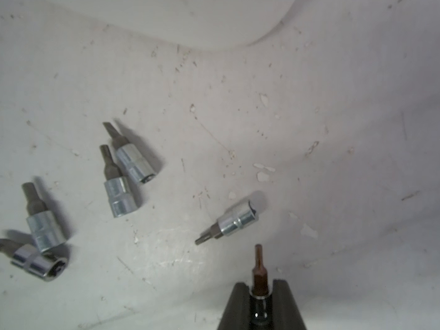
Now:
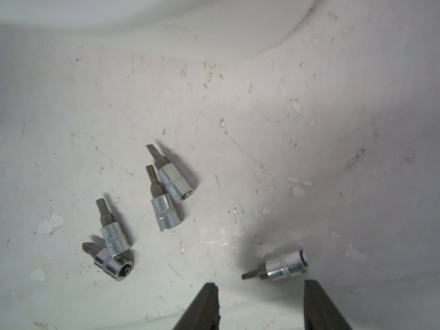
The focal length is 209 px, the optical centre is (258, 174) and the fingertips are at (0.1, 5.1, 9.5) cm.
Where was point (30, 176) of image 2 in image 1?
out of view
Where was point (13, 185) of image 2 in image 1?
out of view
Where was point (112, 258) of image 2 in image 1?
[39, 254]
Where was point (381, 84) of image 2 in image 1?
[332, 90]
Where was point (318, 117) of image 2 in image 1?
[282, 112]
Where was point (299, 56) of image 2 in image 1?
[269, 58]
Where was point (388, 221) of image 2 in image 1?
[334, 202]
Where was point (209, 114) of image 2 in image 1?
[179, 98]
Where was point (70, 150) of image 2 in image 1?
out of view
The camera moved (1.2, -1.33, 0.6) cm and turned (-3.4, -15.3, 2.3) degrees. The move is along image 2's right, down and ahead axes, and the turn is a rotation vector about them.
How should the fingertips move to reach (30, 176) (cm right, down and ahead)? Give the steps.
In image 1: out of view, so can't triangulate
Estimated depth ≈ 15.2 cm
Right of the camera = (x − centre x) × depth / focal length = (30 − 258) × 15.2 / 209 = -16.6 cm
Down from the camera = (y − centre y) × depth / focal length = (176 − 174) × 15.2 / 209 = 0.1 cm
From the fingertips = (right, down, depth) − fingertips = (-16.6, 0.1, 15.2) − (0.1, 5.1, 9.5) = (-16.7, -5.0, 5.7) cm
Between the fingers? no
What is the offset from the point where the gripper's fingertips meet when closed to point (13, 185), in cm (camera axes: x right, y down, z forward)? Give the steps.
In image 1: out of view, so can't triangulate
Estimated depth ≈ 15.9 cm
Right of the camera = (x − centre x) × depth / focal length = (13 − 258) × 15.9 / 209 = -18.6 cm
Down from the camera = (y − centre y) × depth / focal length = (185 − 174) × 15.9 / 209 = 0.8 cm
From the fingertips = (right, down, depth) − fingertips = (-18.6, 0.8, 15.9) − (0.1, 5.1, 9.5) = (-18.7, -4.3, 6.4) cm
Between the fingers? no
